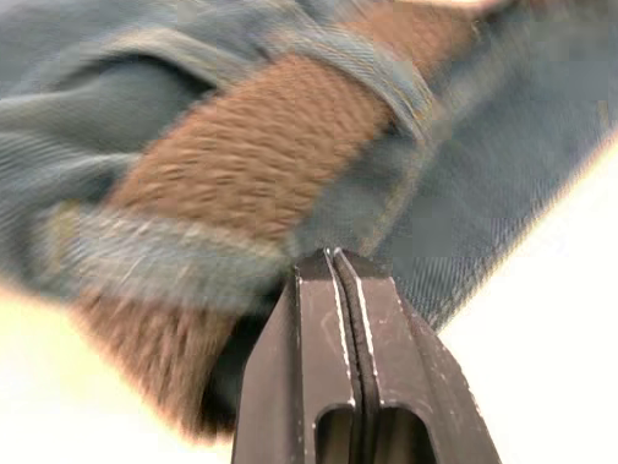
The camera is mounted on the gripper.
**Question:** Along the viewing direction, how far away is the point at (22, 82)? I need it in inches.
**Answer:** 4.5

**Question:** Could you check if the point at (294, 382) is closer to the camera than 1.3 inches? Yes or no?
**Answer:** no

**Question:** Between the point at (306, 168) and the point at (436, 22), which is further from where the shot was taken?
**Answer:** point at (436, 22)

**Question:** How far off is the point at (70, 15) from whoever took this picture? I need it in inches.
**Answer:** 5.1

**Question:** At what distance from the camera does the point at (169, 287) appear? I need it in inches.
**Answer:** 3.2

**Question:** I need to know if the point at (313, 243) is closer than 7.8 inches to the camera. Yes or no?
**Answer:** yes

